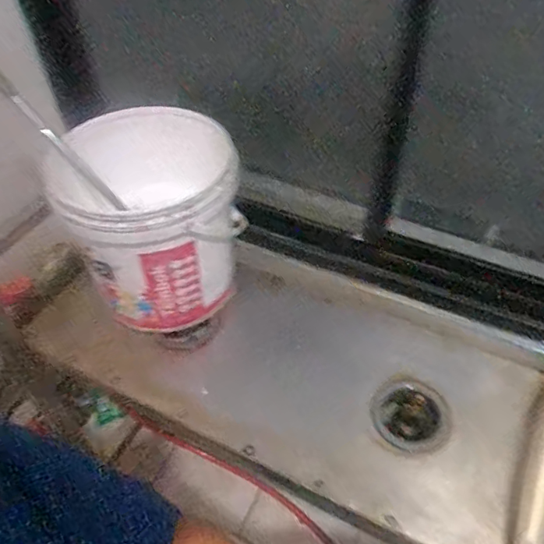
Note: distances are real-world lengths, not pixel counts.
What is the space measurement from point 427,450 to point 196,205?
529 mm

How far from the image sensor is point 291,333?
106.3cm

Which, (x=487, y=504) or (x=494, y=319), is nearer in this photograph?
(x=487, y=504)

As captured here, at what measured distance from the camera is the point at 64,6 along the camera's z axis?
652 millimetres

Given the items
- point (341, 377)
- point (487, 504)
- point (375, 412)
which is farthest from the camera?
point (341, 377)

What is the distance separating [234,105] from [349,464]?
0.652m

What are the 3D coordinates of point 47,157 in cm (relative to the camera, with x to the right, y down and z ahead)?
(-39.9, -20.4, 93.1)

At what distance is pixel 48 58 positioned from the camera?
849 millimetres

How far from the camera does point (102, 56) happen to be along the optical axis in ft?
2.776

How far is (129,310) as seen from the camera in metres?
0.918

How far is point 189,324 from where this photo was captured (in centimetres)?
98.2

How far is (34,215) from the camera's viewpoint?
900 millimetres

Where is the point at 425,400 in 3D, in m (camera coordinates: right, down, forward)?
(0.257, 0.216, 0.875)

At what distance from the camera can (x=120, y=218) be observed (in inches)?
29.51

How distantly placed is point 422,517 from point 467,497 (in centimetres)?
8.4

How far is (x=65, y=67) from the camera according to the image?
878 millimetres

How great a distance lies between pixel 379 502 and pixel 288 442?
328 millimetres

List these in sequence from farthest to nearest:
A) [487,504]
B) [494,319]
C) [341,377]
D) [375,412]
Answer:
[341,377], [494,319], [375,412], [487,504]

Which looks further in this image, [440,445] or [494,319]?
[494,319]

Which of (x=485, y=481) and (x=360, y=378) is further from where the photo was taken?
(x=360, y=378)

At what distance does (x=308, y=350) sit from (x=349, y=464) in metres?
0.284

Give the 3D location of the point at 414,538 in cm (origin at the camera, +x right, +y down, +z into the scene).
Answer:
(20.4, 38.2, 75.0)

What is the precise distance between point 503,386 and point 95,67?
908 millimetres
